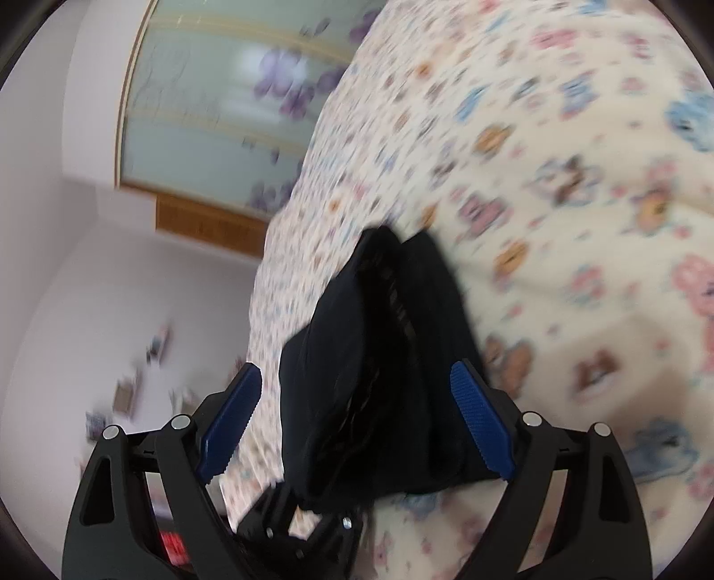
**Question:** Using depth, how far is the spot at pixel [262, 74] from the spot at pixel [579, 380]?
**Answer:** About 2.29 meters, straight-line.

**Question:** Could you estimate how much farther the spot at pixel [248, 112] is from the camera than the spot at pixel [579, 380]?
**Answer:** That's about 1.62 meters.

**Question:** Estimate the camera's range to the spot at pixel [160, 267].
**Answer:** Depth: 2.80 meters.

**Question:** What's the 3D distance the spot at pixel [160, 267] to the spot at pixel [221, 216]?
**Answer:** It comes to 1.32 meters.

**Question:** How far does the spot at pixel [262, 74] lie from the point of view of this shot?
**Answer:** The depth is 1.48 meters.

